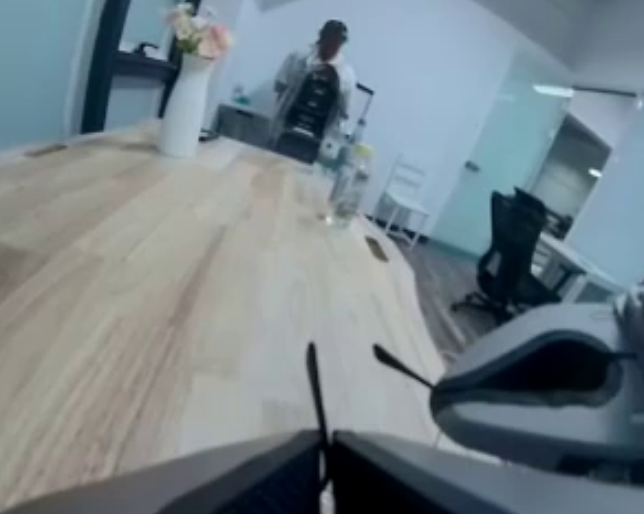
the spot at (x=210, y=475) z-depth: 68 millimetres
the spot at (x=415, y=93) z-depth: 3581 millimetres
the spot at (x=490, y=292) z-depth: 2538 millimetres
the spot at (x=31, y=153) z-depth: 539 millimetres
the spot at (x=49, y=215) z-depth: 374 millimetres
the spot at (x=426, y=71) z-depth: 3477 millimetres
